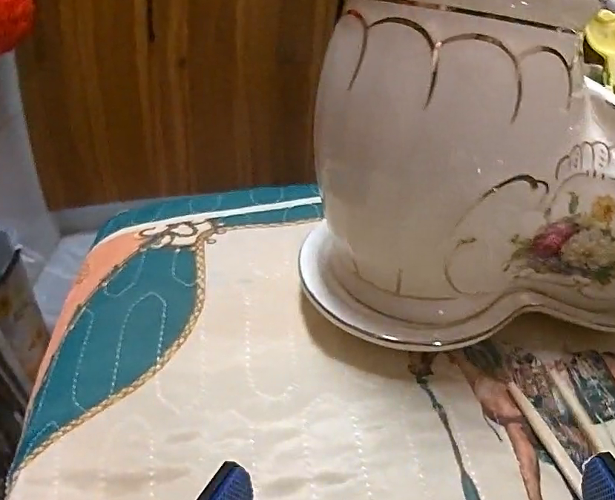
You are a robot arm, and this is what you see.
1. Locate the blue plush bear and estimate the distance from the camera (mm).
Not in frame
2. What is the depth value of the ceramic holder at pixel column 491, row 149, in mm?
119
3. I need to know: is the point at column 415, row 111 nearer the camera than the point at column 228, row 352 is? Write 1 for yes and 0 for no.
1
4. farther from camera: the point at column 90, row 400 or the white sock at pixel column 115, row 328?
No white sock visible
